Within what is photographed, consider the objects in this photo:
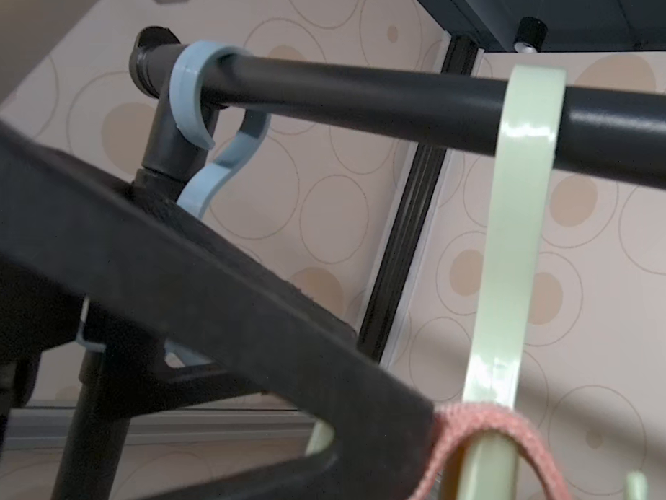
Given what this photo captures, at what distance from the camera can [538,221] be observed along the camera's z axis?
3.56 inches

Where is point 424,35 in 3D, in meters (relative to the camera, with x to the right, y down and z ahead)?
(0.126, -0.259, 0.658)

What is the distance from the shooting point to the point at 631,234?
0.45m

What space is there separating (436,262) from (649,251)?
0.915 ft

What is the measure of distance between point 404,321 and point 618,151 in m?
0.58

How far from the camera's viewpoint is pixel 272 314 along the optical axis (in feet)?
0.21

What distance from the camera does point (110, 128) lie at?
47.6cm

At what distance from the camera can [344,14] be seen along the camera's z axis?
1.907 ft

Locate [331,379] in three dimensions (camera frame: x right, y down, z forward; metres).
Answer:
(0.000, 0.017, 0.067)

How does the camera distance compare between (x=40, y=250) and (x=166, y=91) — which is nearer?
(x=40, y=250)

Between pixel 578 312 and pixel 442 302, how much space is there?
0.19 meters

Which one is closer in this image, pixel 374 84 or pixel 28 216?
pixel 28 216

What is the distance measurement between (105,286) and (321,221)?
0.56m

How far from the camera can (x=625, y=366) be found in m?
0.43

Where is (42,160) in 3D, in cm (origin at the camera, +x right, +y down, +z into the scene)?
(-2.7, -0.8, 5.8)

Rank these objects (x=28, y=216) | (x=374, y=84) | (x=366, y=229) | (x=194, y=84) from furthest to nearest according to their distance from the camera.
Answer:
(x=366, y=229) > (x=194, y=84) > (x=374, y=84) > (x=28, y=216)

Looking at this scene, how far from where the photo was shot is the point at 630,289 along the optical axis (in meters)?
0.44

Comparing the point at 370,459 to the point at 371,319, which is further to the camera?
the point at 371,319

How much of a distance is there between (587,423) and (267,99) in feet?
1.42

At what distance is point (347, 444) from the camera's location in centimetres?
6.7

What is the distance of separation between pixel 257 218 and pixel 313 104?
0.39 m

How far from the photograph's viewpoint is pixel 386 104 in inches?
6.11

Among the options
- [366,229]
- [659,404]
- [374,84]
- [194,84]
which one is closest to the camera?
[374,84]
